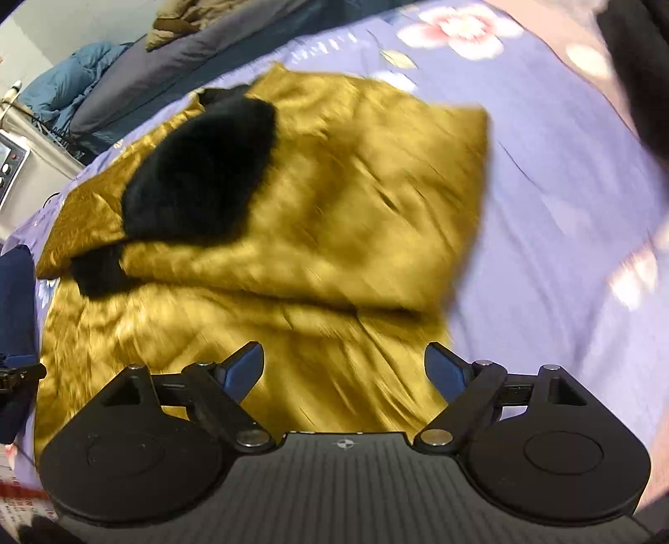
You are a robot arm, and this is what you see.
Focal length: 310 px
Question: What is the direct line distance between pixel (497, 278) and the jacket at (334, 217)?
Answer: 117 mm

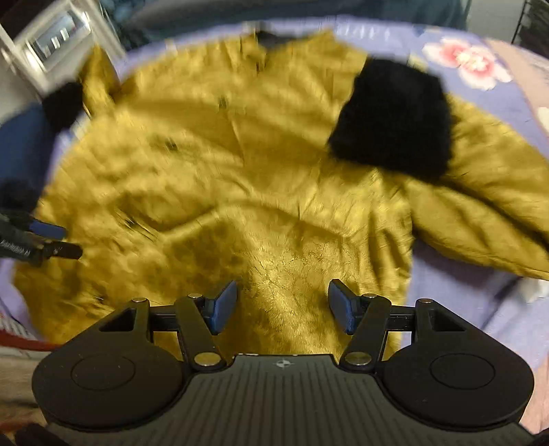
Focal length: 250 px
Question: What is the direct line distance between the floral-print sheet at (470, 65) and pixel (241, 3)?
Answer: 792 mm

